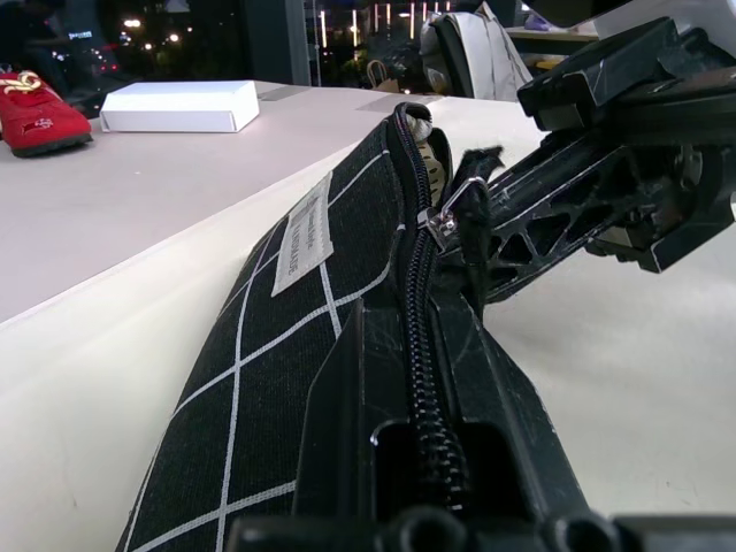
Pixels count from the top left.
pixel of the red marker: Not visible
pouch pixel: (x=288, y=288)
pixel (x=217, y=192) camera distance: 0.36 m
